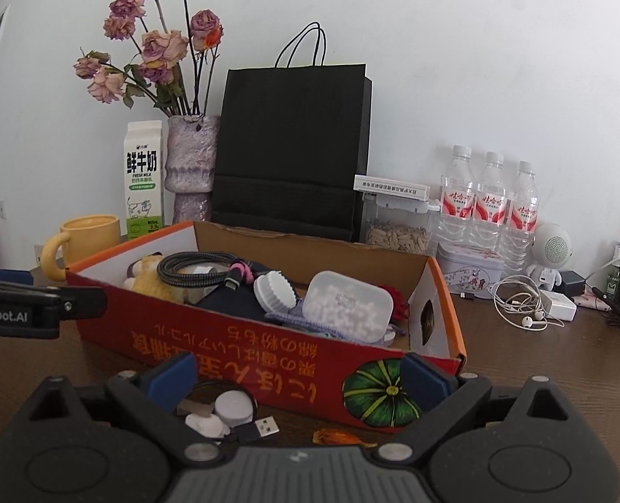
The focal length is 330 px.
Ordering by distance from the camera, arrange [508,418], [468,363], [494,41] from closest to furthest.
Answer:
[508,418] → [468,363] → [494,41]

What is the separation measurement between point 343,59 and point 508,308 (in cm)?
51.0

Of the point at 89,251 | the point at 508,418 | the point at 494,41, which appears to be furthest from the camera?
the point at 494,41

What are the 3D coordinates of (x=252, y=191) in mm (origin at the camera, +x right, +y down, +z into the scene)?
(-95, -101, 543)

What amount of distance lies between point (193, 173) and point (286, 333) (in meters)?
0.460

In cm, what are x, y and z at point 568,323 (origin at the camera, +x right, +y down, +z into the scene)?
(39.7, 9.9, 38.0)

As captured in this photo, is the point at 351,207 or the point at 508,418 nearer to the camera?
the point at 508,418

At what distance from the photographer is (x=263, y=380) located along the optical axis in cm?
20.6

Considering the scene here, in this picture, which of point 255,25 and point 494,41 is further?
point 255,25

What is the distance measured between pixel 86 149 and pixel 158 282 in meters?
0.795

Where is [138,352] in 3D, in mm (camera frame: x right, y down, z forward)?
(-141, 81, 235)

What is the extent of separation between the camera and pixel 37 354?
0.217 m

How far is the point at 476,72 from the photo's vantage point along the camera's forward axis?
0.482m

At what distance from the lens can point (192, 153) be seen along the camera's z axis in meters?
0.548

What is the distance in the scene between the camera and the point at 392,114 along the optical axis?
55.0 cm

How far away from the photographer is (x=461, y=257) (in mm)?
447

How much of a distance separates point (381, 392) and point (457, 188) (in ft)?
1.404

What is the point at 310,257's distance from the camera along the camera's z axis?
0.414 metres

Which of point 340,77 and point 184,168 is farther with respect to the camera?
point 184,168

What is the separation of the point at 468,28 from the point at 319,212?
1.523ft

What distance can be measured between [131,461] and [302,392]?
0.549 feet

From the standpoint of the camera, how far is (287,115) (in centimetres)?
50.0

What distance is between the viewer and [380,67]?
53.2 centimetres
